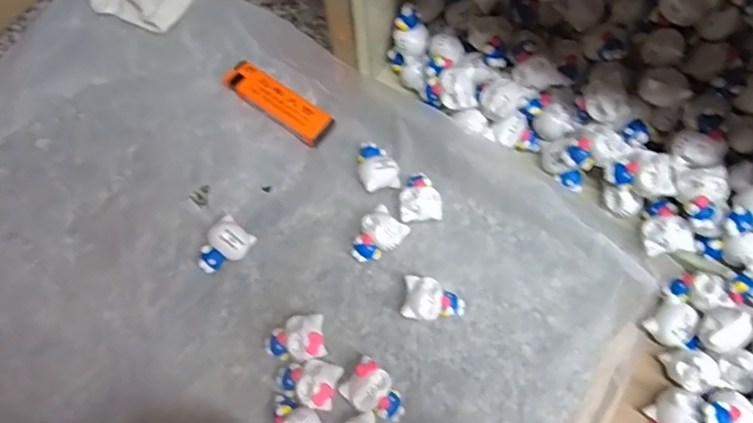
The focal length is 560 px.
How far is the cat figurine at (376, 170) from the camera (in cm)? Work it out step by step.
Opposite edges: (372, 142), (372, 193)
Real size ≈ 3.2 cm
Size in the image = 193 − 142 = 51 px
Distance from the camera = focal length × real size / size in the image = 560 × 3.2 / 51 = 35.1 cm
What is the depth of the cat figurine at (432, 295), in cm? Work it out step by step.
Opposite edges: (401, 306), (465, 306)
Real size ≈ 3.7 cm
Size in the image = 465 − 401 = 64 px
Distance from the camera = focal length × real size / size in the image = 560 × 3.7 / 64 = 32.4 cm
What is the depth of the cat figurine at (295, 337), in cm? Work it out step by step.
Opposite edges: (265, 340), (325, 340)
Real size ≈ 3.4 cm
Size in the image = 325 − 265 = 60 px
Distance from the camera = focal length × real size / size in the image = 560 × 3.4 / 60 = 31.7 cm
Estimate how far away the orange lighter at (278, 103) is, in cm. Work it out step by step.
Opposite edges: (231, 68), (324, 134)
Real size ≈ 7.7 cm
Size in the image = √((324 − 231)² + (134 − 68)²) = 114 px
Distance from the camera = focal length × real size / size in the image = 560 × 7.7 / 114 = 37.8 cm
